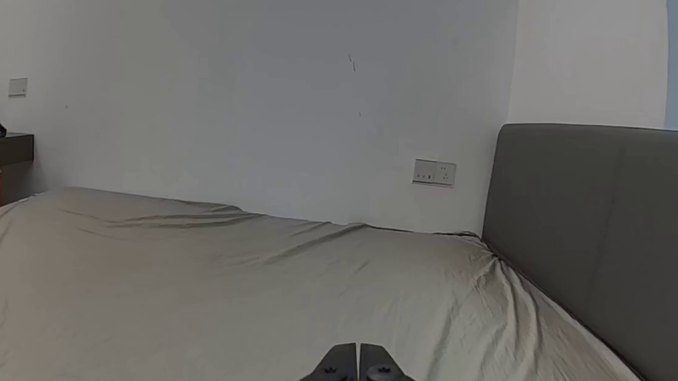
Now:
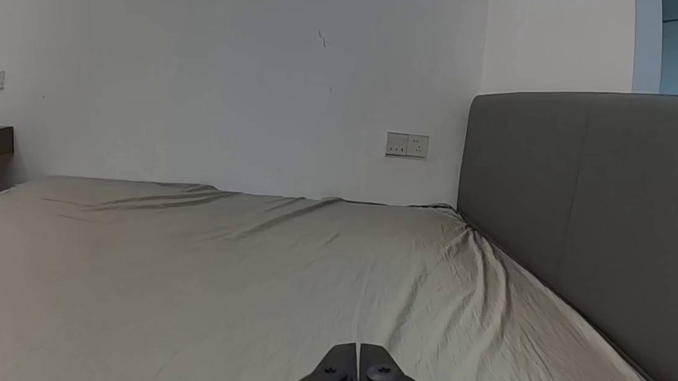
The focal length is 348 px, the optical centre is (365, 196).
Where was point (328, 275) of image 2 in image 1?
[361, 306]
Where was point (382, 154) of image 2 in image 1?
[409, 181]
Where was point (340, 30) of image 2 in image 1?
[371, 55]
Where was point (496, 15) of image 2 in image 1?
[525, 43]
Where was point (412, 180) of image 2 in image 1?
[439, 207]
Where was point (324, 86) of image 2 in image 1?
[353, 110]
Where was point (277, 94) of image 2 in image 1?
[306, 117]
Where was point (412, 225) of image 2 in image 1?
[440, 254]
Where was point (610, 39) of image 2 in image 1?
[644, 73]
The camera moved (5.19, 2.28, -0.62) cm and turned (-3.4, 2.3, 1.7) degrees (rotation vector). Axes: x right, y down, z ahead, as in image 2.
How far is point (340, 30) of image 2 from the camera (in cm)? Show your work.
In image 1: (371, 55)
Lens distortion: too large to triangulate
Depth by eye ~ 128.9 cm
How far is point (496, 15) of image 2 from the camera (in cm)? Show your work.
In image 1: (525, 43)
Lens distortion: too large to triangulate
Depth by eye ~ 124.4 cm
